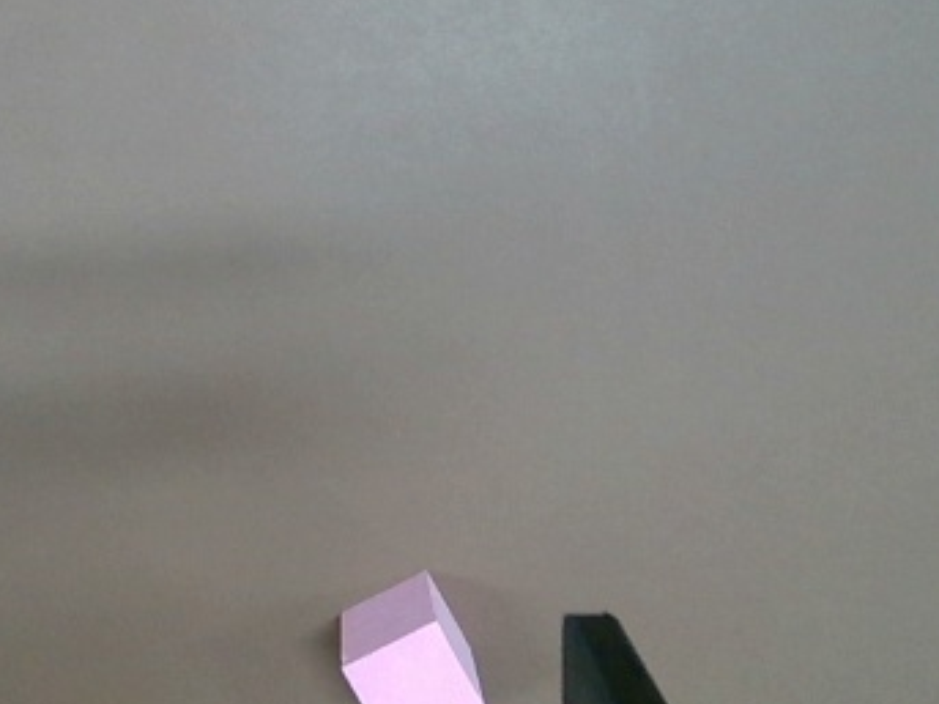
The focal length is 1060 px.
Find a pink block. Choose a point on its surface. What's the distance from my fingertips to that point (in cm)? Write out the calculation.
Where the fingertips would meet: pixel (254, 631), depth ≈ 16.4 cm
Pink block: pixel (406, 653), depth ≈ 57.9 cm
Forward = object depth − fingertip depth = 57.9 − 16.4 = 41.5 cm
Right of the fingertips ≈ 5.6 cm
Down from the fingertips ≈ 16.4 cm
Straight-line distance = √(forward² + right² + down²) = √(41.5² + 5.6² + 16.4²) = 45.0 cm
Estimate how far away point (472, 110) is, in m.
0.601
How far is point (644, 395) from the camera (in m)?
0.622
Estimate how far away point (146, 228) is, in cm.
61.1
